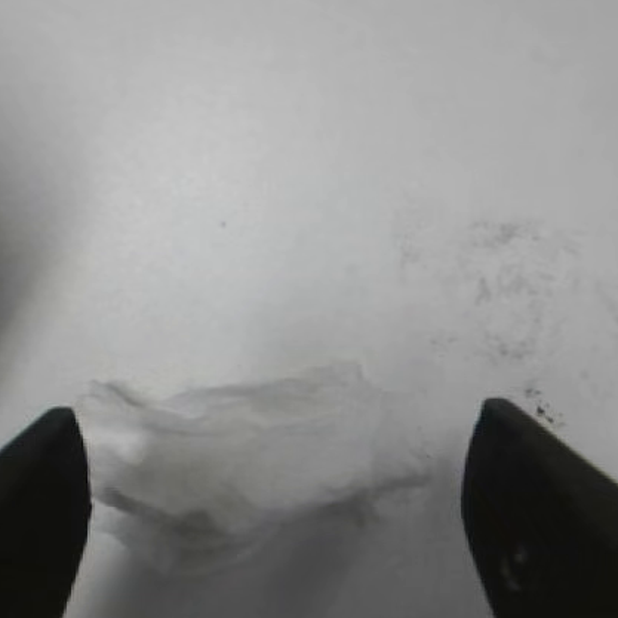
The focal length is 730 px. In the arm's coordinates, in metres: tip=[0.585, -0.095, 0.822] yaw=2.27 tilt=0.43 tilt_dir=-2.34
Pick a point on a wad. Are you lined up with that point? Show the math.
Wad: at (240, 460)
Spot straight below the gripper: (285, 428)
Error right in the picture ~ -0.010 m
Error up in the picture ~ -0.007 m
Picture right, in the arm's axes = (cos(yaw), sin(yaw)) = (cos(2.27), sin(2.27)) = (-0.644, 0.765)
Picture up, in the arm's axes = (-sin(yaw), cos(yaw)) = (-0.765, -0.644)
Move = error right * picture right + error up * picture up = -0.010 * (-0.644, 0.765) + (-0.007) * (-0.765, -0.644) = (0.012, -0.003) m
Goal = tip + move = (0.585, -0.095) + (0.012, -0.003) = (0.597, -0.098) m
Length of the move = sqrt(0.012**2 + (-0.003)**2) = 0.012 m
Lined up (within 0.02 m)? 0.012 < 0.02, so yes
